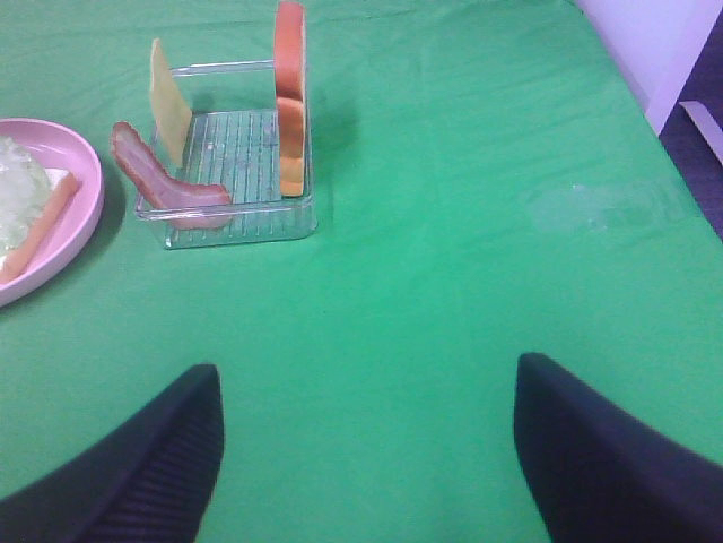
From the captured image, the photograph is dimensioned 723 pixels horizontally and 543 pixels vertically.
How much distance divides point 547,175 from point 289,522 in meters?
0.346

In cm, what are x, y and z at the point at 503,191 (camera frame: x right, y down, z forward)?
(12.2, -5.1, 48.6)

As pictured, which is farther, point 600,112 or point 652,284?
point 600,112

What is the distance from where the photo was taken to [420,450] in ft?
1.149

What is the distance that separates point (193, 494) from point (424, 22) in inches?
25.46

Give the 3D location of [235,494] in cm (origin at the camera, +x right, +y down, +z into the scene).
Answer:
(-7.5, 14.4, 33.8)

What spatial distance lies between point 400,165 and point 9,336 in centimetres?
33.5

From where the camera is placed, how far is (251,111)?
565 mm

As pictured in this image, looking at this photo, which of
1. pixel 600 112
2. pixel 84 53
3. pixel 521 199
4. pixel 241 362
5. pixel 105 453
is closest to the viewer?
pixel 105 453

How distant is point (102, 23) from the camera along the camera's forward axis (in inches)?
26.64

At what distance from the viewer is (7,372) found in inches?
15.44

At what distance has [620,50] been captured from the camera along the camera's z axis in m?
0.651

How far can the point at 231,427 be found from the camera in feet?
1.192

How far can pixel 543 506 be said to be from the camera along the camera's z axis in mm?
107

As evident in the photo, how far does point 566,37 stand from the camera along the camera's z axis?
2.069ft

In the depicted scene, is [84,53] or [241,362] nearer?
[241,362]

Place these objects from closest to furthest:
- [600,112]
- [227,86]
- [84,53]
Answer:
1. [600,112]
2. [227,86]
3. [84,53]

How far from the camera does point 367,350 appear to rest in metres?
0.394

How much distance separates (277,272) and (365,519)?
0.191 metres

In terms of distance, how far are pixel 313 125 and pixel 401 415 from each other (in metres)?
0.303

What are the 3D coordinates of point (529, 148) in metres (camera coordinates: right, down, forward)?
(0.154, -0.094, 0.520)

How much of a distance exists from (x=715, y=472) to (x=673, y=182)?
0.477 metres

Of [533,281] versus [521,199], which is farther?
[521,199]
